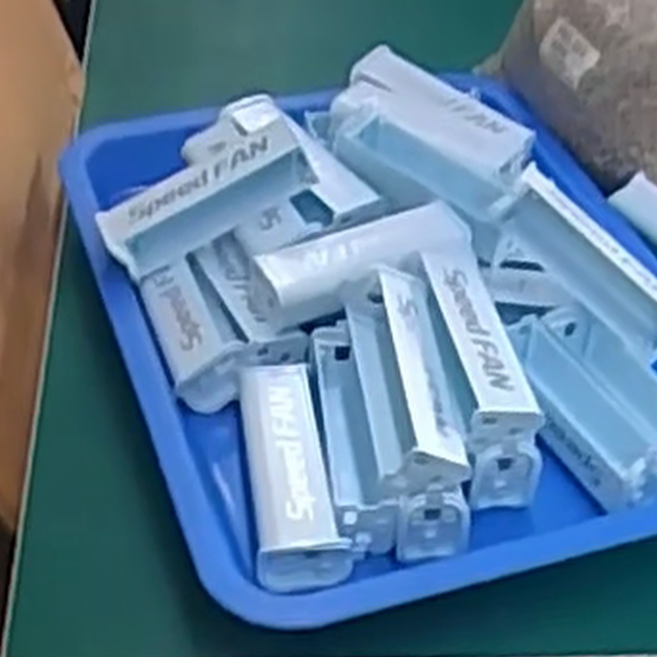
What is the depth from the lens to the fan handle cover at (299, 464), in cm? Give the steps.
Edge pixels: (285, 363), (307, 589)
Real size across the view: about 9.4 cm
Size in pixels = sqrt((307 - 285)^2 + (589 - 363)^2) = 227 px
Focal length: about 1260 px
Depth = focal length * real size / size in pixels = 1260 * 9.4 / 227 = 52.2 cm
